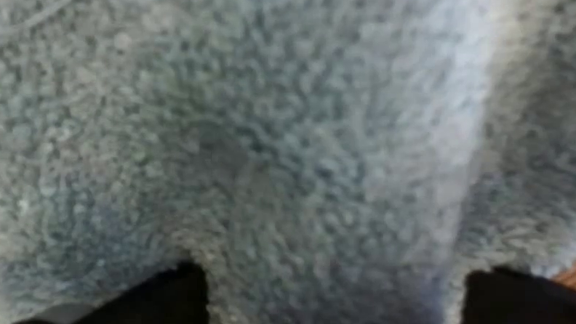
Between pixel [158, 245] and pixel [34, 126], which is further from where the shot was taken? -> Pixel [158, 245]
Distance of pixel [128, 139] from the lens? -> 0.113 m
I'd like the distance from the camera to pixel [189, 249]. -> 0.130 m
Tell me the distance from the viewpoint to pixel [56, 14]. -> 0.096 m
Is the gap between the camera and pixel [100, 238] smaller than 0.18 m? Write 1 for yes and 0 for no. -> 1
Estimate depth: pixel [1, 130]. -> 0.104 m
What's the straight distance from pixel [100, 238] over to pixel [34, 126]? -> 0.032 m
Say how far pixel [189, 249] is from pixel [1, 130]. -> 0.052 m
